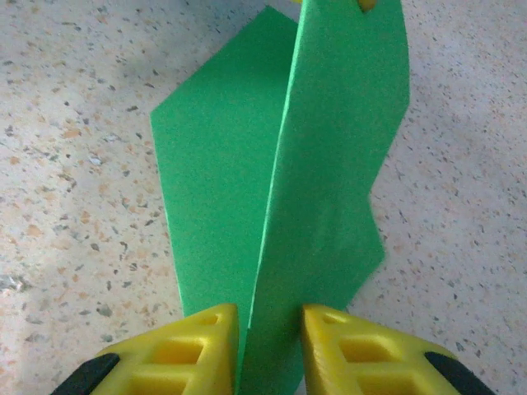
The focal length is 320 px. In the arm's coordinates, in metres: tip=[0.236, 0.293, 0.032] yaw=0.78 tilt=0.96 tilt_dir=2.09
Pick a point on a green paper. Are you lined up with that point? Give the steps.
Green paper: at (347, 102)
Going straight down, the gripper lands at: (269, 320)
Error right in the picture ≈ 0.015 m
Error up in the picture ≈ 0.059 m
Picture right, in the arm's axes = (cos(yaw), sin(yaw)) = (cos(0.78), sin(0.78)) = (0.711, 0.703)
Picture up, in the arm's axes = (-sin(yaw), cos(yaw)) = (-0.703, 0.711)
Move = error right × picture right + error up × picture up = 0.015 × (0.711, 0.703) + 0.059 × (-0.703, 0.711) = (-0.031, 0.052) m
Goal = tip + move = (0.236, 0.293) + (-0.031, 0.052) = (0.205, 0.345) m
Length of the move = √((-0.031)² + 0.052²) = 0.061 m
Lined up (within 0.02 m)? 0.061 ≥ 0.02, so no
